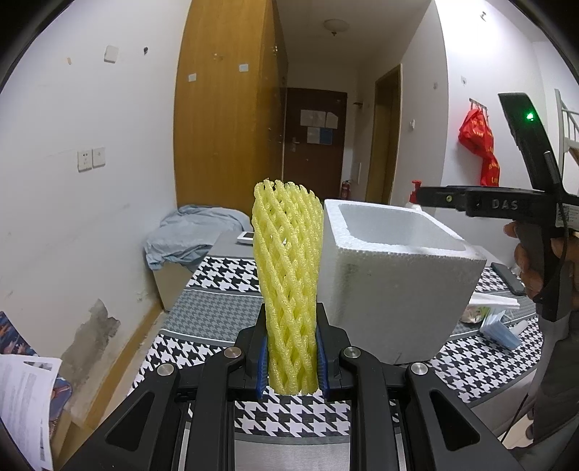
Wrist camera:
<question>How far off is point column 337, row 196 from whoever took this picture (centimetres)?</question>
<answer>395.6 cm, roughly.</answer>
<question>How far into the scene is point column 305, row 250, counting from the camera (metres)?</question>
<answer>Estimated at 0.111 m.</answer>
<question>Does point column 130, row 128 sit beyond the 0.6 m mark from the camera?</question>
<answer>Yep</answer>
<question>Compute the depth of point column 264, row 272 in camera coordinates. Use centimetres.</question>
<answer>It's about 10.4 cm away.</answer>
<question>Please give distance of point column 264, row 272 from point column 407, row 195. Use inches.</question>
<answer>79.6 in</answer>
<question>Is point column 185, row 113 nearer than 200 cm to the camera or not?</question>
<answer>Yep</answer>
